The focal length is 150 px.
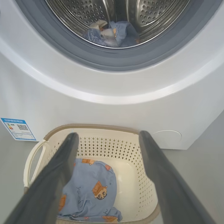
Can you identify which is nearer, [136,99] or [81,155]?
[136,99]

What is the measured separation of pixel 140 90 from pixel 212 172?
1.201ft

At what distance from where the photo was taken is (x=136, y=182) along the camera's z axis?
1.398 feet

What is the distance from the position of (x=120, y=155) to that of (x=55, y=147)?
0.19m

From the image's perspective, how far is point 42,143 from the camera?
13.81 inches

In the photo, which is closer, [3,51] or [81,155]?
[3,51]

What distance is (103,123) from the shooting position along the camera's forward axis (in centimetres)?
39.6

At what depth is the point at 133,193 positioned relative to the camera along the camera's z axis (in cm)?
40.9

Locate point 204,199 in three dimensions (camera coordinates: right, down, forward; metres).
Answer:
(0.253, 0.239, 0.407)

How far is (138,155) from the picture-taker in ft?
1.42

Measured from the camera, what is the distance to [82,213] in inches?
14.33

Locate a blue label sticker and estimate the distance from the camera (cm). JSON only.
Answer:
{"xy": [18, 129], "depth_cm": 42.0}

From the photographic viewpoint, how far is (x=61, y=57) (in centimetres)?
27.8

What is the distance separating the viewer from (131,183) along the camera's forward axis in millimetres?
429

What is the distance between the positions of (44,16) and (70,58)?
0.08 meters

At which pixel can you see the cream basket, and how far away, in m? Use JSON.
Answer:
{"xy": [88, 127], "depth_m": 0.394}

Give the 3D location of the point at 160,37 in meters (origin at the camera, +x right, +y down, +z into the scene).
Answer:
(0.087, -0.132, 0.265)

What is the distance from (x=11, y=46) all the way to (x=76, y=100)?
15.3 centimetres

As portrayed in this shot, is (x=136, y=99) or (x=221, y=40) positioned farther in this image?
(x=136, y=99)
